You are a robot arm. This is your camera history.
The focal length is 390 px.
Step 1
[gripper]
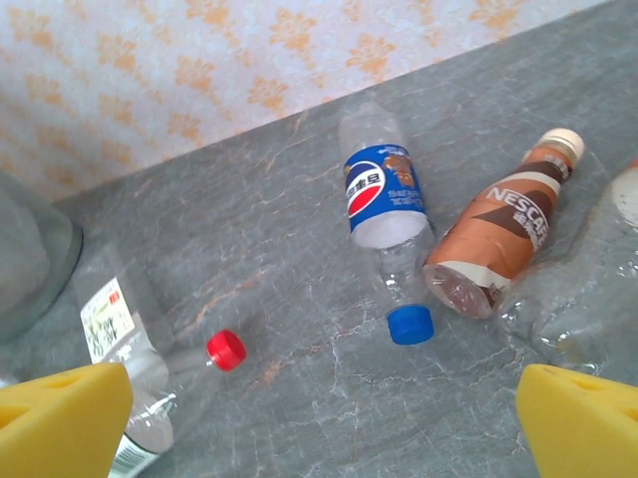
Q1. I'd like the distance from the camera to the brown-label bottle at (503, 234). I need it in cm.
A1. Approx. 24.7 cm

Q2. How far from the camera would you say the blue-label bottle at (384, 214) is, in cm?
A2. Approx. 30.2 cm

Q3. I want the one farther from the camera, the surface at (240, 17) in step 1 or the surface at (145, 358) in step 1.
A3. The surface at (240, 17) in step 1

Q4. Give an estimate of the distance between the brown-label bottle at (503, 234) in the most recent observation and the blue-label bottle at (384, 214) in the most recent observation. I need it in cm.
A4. Approx. 8.9 cm

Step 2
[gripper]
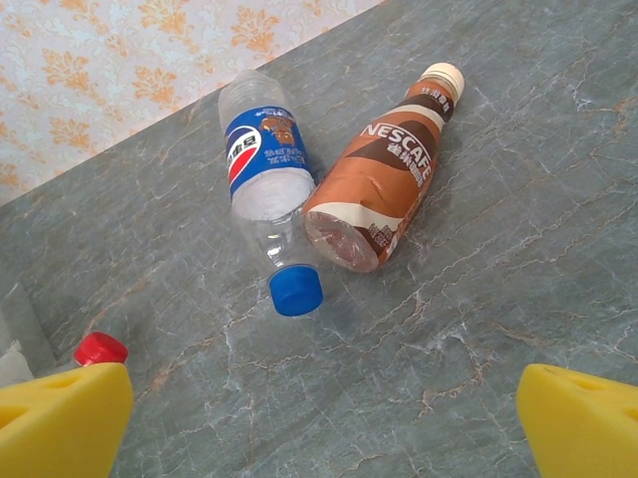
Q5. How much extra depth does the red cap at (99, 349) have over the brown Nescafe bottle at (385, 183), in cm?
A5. Approx. 4.9 cm

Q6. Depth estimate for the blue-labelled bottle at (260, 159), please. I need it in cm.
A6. Approx. 27.5 cm

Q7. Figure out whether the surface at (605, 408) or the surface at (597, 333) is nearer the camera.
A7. The surface at (605, 408)

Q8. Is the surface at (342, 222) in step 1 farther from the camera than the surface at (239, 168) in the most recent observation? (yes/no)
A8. Yes

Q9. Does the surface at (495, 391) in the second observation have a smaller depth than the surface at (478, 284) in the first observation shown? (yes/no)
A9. Yes

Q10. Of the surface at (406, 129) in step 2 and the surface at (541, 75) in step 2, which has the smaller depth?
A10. The surface at (406, 129) in step 2

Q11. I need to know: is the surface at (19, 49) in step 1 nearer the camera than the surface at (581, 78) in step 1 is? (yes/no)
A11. No

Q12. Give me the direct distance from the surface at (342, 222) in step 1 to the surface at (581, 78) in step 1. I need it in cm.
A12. Approx. 25.9 cm

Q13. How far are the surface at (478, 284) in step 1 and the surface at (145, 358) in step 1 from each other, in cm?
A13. Approx. 29.6 cm

